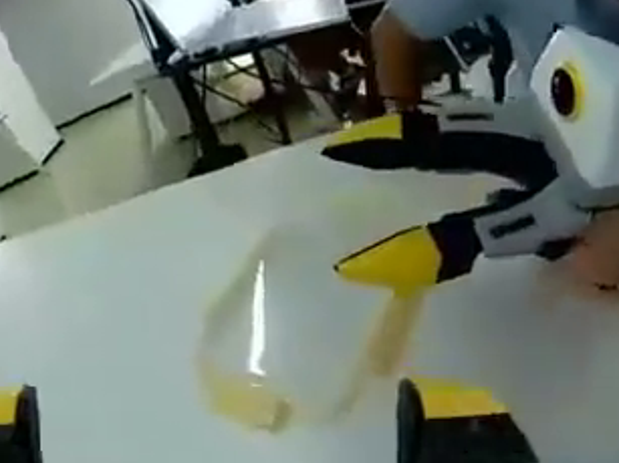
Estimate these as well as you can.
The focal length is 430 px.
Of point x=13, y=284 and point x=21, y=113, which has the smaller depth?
Between point x=13, y=284 and point x=21, y=113, the one that comes first in depth is point x=13, y=284.

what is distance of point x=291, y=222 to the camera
Relative to the camera, point x=291, y=222 sits at a depth of 0.440 metres.

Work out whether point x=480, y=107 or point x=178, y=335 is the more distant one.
Between point x=480, y=107 and point x=178, y=335, the one lying at greater depth is point x=178, y=335.

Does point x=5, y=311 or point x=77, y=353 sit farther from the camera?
Between point x=5, y=311 and point x=77, y=353, the one lying at greater depth is point x=5, y=311.

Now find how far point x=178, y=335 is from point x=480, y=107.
Measured point to point, point x=480, y=107 and point x=178, y=335 are 0.297 metres apart.

